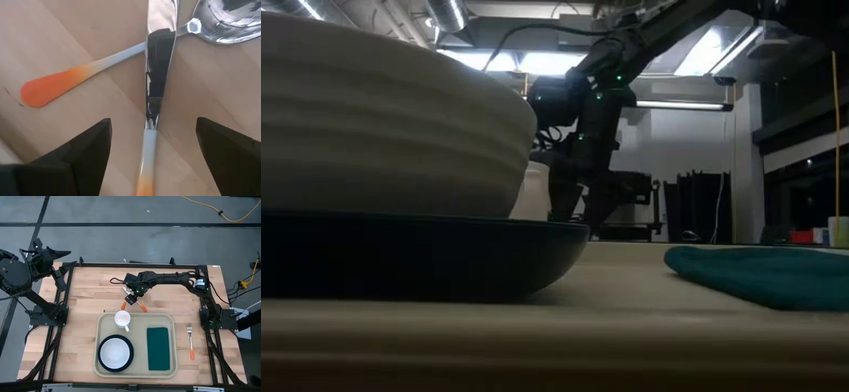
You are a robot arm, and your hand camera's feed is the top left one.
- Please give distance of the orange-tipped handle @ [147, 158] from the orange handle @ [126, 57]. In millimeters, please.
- about 76 millimeters
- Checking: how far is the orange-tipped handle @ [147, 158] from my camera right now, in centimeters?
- about 13.2 centimeters
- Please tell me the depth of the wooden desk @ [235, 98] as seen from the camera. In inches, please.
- about 4.5 inches
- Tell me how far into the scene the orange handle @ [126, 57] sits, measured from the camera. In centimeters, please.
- about 12.1 centimeters
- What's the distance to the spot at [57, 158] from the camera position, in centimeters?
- about 6.2 centimeters
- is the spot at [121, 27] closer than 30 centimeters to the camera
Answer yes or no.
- yes
